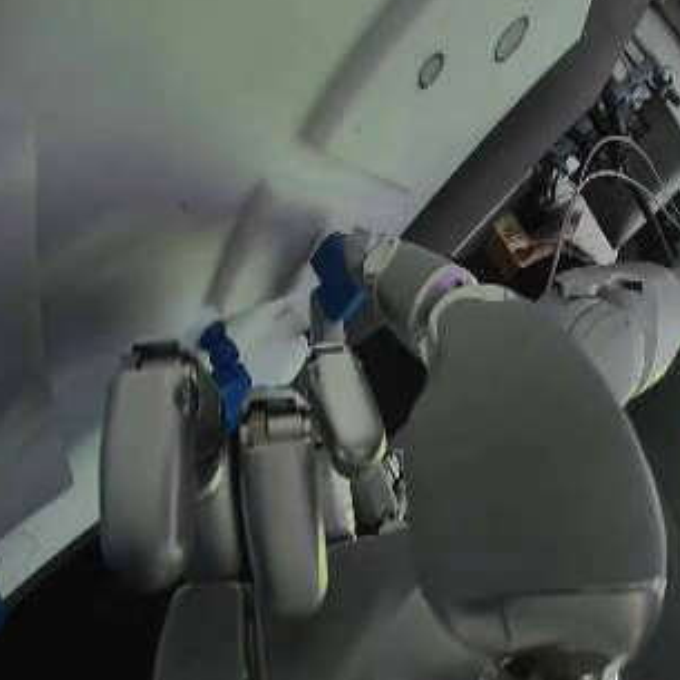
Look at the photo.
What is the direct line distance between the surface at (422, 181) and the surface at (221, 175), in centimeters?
About 12.7 cm apart.
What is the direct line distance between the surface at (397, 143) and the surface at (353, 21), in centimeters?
About 5.5 cm apart.
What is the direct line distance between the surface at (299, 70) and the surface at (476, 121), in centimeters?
About 12.4 cm apart.
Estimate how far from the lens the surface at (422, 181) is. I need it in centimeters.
Estimated at 16.8 cm.
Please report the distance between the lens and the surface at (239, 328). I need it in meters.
Estimated at 0.159 m.
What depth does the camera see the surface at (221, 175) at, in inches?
3.1 in or so.
